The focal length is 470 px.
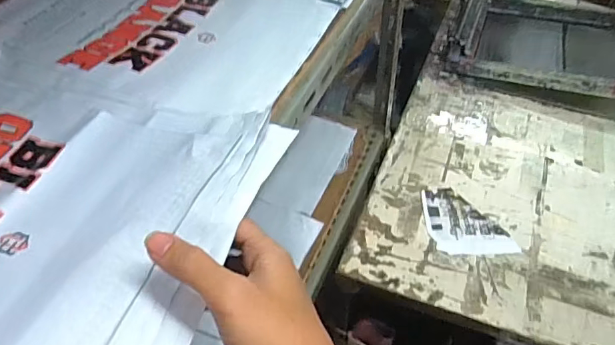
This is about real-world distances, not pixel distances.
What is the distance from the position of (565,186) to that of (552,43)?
553mm

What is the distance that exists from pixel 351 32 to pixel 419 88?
0.643 m

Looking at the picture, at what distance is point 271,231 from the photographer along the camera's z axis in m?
0.830

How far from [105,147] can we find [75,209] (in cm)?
6.1

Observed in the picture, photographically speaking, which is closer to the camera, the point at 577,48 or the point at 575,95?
the point at 575,95

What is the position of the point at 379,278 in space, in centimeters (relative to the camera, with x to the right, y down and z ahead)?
(13.0, 18.7, 81.9)

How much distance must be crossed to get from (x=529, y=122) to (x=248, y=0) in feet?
2.681

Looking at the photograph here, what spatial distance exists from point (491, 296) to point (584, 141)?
532mm

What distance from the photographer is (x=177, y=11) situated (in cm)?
56.8

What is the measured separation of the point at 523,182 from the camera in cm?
96.6

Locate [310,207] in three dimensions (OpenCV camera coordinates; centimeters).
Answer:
(0.9, 6.5, 87.1)

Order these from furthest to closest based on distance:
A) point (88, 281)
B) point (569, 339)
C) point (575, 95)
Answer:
point (575, 95)
point (569, 339)
point (88, 281)

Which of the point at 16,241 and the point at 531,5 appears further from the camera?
the point at 531,5

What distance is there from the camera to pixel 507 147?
1.041 m

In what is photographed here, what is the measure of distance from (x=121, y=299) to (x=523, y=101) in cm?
111.9

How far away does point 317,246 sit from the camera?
2.690ft

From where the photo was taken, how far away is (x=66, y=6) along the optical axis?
0.574 m

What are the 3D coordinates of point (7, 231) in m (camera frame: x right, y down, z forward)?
(-0.204, 0.040, 0.350)

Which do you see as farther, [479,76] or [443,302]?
[479,76]

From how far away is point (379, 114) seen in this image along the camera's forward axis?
1.029m

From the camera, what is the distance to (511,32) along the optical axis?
1336mm

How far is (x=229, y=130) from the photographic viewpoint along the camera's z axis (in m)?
0.384

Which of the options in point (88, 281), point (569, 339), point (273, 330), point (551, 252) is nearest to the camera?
point (273, 330)
